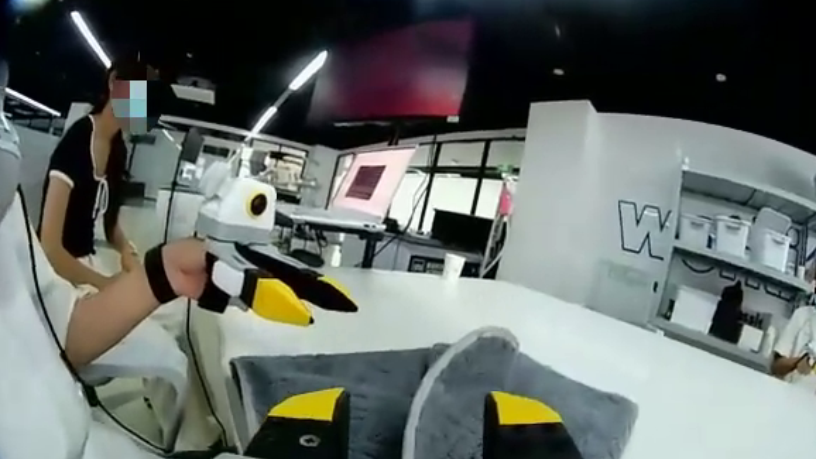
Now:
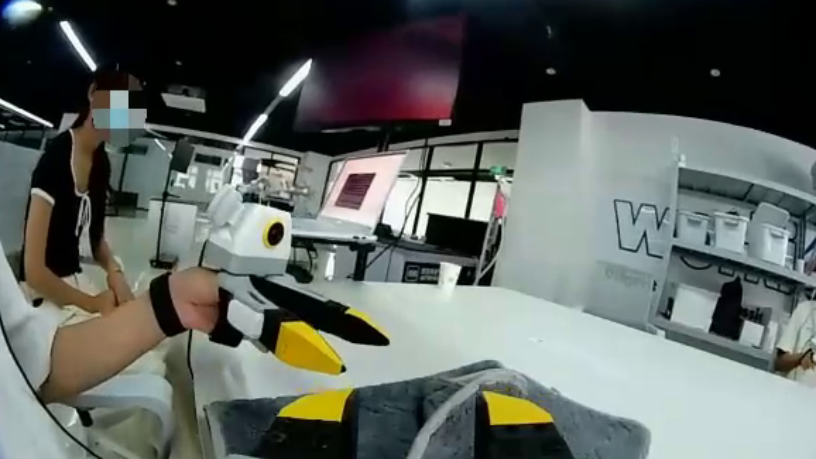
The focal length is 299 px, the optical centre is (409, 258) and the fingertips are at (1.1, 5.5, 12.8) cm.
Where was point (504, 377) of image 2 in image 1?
[495, 334]
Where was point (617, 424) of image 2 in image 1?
[605, 397]
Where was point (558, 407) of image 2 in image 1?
[549, 379]
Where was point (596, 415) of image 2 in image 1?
[585, 389]
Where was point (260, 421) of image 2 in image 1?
[276, 378]
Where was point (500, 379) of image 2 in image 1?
[491, 335]
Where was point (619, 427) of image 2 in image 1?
[606, 400]
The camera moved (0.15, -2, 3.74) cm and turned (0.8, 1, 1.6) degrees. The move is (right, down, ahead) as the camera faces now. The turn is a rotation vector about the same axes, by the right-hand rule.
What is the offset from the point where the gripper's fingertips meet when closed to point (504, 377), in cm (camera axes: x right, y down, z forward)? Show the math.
In image 1: (495, 334)
Lens distortion: too large to triangulate
Depth ~ 17.4 cm
Right of the camera ~ 6.1 cm
Down from the camera ~ 7.7 cm
Offset = (right, down, depth) - fingertips = (6.1, 7.7, 17.4) - (1.1, 5.5, 12.8) = (5.0, 2.2, 4.6) cm
Between the fingers? no
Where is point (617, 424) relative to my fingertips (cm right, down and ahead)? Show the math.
In image 1: (605, 397)
Lens distortion: too large to triangulate
Depth ~ 22.5 cm
Right of the camera ~ 22.5 cm
Down from the camera ~ 17.9 cm
Offset = (right, down, depth) - fingertips = (22.5, 17.9, 22.5) - (1.1, 5.5, 12.8) = (21.4, 12.4, 9.7) cm
Between the fingers? no
